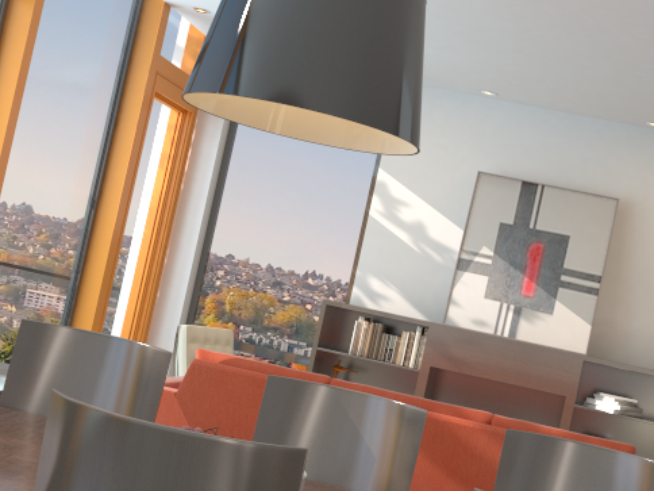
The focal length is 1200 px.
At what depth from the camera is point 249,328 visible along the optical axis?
1062 cm

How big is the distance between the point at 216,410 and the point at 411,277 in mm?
4909

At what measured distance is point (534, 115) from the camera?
10.2 m

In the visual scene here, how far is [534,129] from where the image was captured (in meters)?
10.2

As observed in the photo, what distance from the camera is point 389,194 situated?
10382 mm

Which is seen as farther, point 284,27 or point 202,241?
point 202,241

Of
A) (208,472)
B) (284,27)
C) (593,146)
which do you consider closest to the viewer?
(208,472)

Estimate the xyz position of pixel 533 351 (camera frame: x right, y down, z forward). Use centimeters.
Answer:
(163, 83, 935)

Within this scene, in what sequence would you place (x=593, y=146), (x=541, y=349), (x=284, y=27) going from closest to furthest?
(x=284, y=27) → (x=541, y=349) → (x=593, y=146)

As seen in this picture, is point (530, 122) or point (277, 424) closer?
point (277, 424)

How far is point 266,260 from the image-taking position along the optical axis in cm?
1063

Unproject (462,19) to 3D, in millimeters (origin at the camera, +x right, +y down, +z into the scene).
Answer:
(887, -1470, 7801)

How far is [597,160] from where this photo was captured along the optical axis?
395 inches

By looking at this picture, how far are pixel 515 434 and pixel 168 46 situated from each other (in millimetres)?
7180

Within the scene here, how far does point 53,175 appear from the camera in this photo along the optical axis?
8612mm

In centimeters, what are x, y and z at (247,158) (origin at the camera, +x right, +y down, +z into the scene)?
(-69, -77, 1075)

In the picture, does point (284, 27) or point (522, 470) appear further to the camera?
point (522, 470)

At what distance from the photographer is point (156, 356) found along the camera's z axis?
359cm

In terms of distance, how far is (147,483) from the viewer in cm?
198

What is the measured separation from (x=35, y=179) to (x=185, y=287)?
2449mm

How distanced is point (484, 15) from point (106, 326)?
4168 millimetres

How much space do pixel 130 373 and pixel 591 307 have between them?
6.62 m

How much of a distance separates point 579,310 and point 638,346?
65 cm
